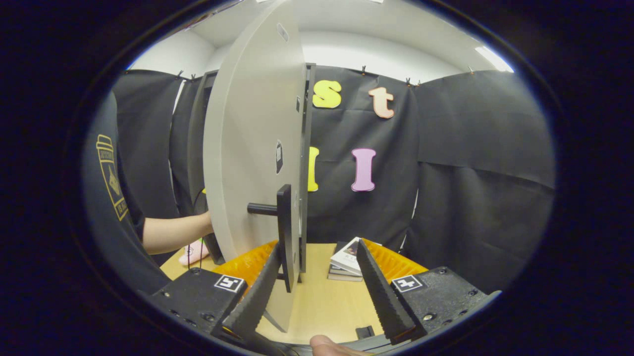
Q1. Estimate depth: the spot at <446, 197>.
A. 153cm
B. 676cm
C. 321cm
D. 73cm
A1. D

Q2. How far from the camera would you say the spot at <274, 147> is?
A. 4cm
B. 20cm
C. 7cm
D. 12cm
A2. B

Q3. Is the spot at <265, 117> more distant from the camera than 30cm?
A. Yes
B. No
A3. B

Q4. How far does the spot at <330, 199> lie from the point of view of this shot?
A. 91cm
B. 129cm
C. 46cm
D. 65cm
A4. A

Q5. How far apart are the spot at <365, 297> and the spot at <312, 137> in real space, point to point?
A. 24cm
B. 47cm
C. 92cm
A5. C

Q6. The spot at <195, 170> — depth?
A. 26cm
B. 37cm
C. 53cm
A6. B

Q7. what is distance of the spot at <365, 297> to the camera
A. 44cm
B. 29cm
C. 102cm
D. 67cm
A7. A

